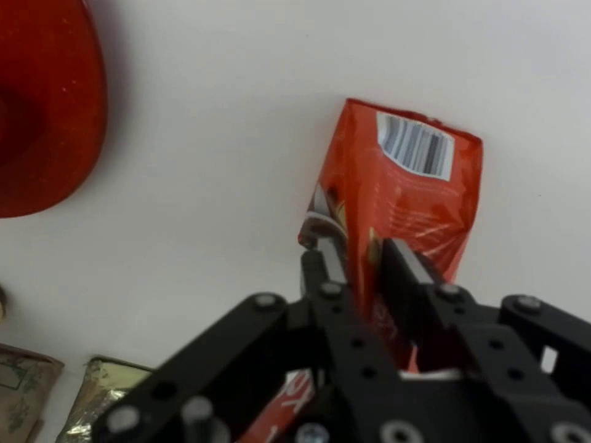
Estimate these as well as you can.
> What's the depth to point (148, 286)?
That's 14.5 inches.
> Please report the distance between the lens and point (474, 420).
Depth: 3.4 inches.
> Estimate the distance that separates point (48, 142) and point (63, 274).
It comes to 6.1 inches.
> please estimate depth for point (48, 142)
The depth is 10.3 inches.
